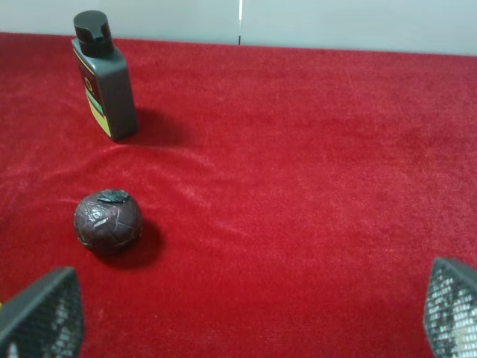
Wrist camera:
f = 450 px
Give me the width of the dark maroon-brown wrinkled ball, please. Use cm. 5.7
Can you tell how far the dark maroon-brown wrinkled ball is from the camera? Use cm. 38.5
